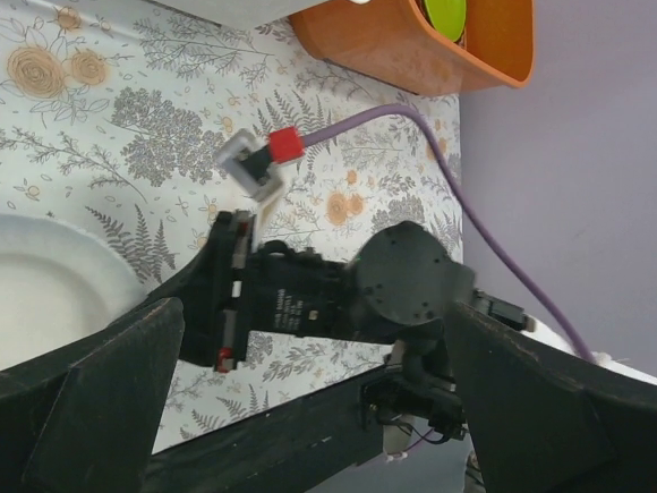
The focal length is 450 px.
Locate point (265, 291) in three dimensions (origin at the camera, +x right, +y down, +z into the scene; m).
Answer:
(-0.041, 0.030, 0.288)

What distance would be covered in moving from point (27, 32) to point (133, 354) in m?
0.35

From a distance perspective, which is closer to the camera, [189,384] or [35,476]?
[35,476]

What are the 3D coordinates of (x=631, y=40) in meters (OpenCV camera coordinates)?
(0.487, -0.331, 0.725)

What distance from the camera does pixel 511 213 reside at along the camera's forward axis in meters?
0.86

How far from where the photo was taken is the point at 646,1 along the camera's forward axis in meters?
0.71

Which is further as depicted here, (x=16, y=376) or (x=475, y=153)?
(x=475, y=153)

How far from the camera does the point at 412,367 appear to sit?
0.988 ft

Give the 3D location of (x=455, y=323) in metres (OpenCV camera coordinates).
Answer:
(0.039, 0.024, 0.137)

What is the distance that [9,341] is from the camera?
0.983ft

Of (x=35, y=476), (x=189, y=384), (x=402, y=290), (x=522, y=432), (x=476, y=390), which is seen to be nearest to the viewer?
(x=35, y=476)

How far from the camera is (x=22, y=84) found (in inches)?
13.13

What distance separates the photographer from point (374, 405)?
0.65 m

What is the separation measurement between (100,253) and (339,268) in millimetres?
161

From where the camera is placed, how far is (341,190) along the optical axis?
61.0cm

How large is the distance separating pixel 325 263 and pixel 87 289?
16.5cm

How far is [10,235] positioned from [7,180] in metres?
0.09

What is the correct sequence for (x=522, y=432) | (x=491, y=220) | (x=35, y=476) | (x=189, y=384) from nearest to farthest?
(x=35, y=476), (x=522, y=432), (x=189, y=384), (x=491, y=220)

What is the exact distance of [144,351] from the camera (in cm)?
11.5

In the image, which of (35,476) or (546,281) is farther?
(546,281)

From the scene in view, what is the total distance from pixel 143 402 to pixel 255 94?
44.3 cm

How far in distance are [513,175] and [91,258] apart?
0.77 meters

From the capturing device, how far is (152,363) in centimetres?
12.1
